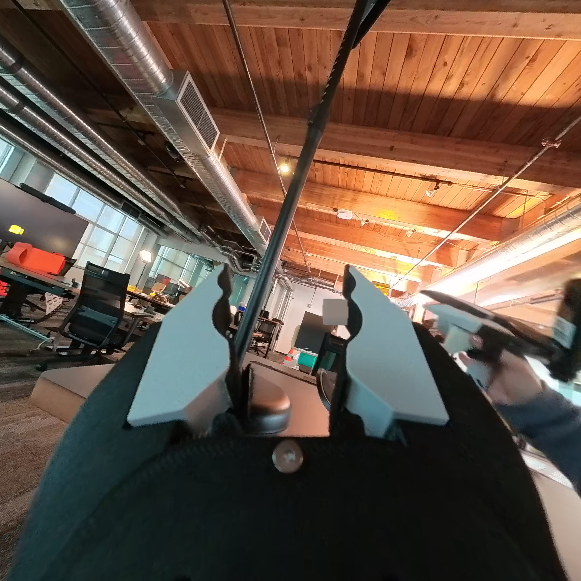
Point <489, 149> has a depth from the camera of 2.52 meters.
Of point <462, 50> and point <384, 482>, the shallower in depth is point <384, 482>.
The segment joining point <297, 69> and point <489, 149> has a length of 2.13 meters.
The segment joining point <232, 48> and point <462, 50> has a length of 2.06 meters.
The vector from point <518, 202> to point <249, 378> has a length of 4.31 meters.
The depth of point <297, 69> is 2.43 meters.
